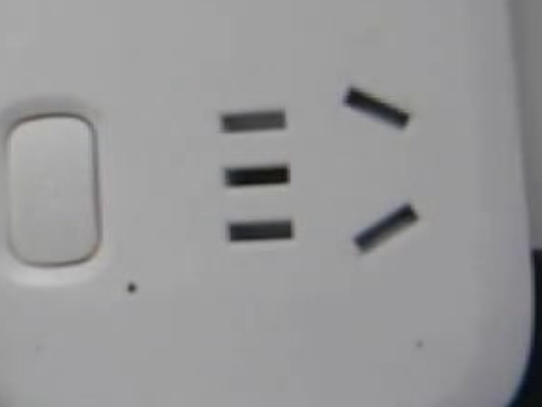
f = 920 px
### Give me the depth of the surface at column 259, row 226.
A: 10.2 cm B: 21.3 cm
A

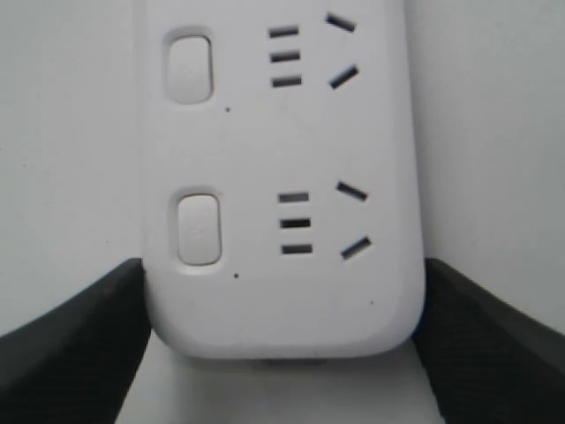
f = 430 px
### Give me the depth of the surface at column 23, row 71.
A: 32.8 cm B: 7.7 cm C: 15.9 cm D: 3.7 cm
C

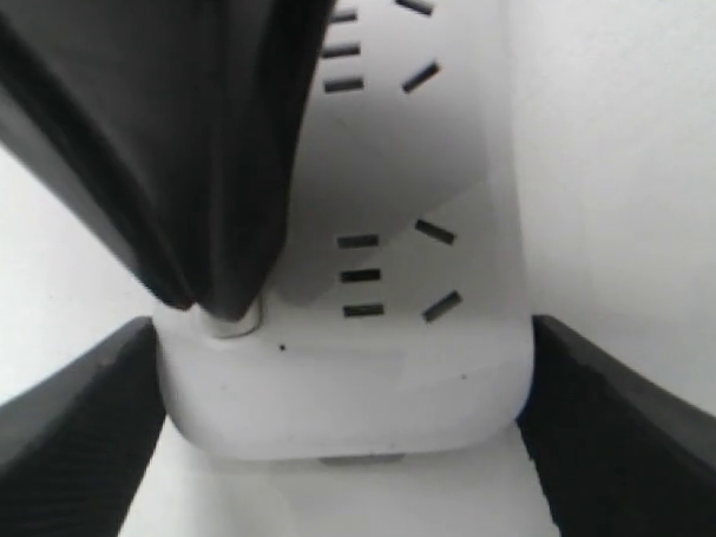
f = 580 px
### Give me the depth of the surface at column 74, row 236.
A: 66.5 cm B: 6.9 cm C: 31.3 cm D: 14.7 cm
D

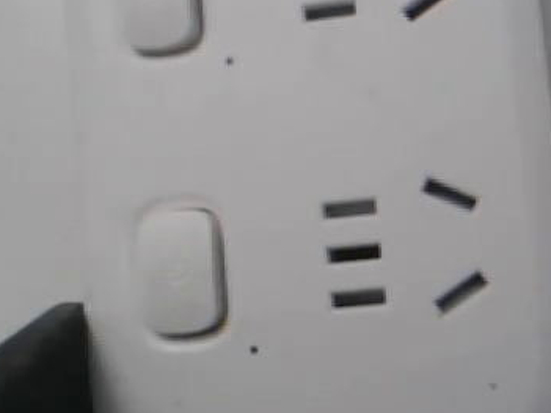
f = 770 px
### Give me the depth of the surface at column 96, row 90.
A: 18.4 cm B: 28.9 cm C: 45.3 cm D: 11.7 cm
D

